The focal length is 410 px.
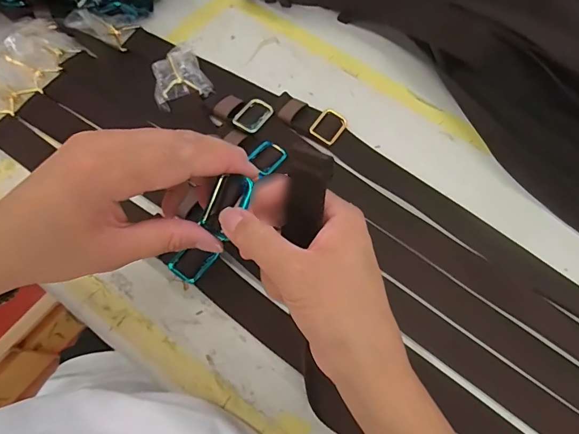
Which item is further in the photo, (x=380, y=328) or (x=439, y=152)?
(x=439, y=152)

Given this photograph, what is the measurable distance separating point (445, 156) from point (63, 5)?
50.4 centimetres

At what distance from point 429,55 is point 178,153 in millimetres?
388

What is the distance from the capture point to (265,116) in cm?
46.0

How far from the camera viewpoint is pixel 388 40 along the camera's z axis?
534 mm

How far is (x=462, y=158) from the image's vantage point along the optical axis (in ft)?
1.499

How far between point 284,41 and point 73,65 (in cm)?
26.0

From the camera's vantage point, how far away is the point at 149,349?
369 mm

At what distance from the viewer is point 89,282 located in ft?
1.286

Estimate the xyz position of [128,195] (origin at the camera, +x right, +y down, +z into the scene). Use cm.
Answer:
(-9.2, -1.2, 24.4)

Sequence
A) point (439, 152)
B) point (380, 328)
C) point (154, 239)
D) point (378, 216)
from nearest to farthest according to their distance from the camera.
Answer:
point (380, 328) → point (154, 239) → point (378, 216) → point (439, 152)

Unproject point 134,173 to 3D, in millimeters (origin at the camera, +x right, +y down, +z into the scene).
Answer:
(-85, -24, 235)

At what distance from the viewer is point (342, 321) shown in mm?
221

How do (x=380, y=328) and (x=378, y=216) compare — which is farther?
(x=378, y=216)

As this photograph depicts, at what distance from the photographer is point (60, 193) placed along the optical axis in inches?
9.26

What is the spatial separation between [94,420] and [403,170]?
0.363 metres

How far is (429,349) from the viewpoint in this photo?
1.209 feet

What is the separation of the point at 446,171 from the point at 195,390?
33.5 centimetres

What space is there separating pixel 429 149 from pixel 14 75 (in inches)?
19.00

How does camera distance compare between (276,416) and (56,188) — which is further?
(276,416)

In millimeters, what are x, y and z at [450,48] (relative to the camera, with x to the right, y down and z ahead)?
(183, -191, 458)

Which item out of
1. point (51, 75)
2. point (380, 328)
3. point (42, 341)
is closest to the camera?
point (380, 328)

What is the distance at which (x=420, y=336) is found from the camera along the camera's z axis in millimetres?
372
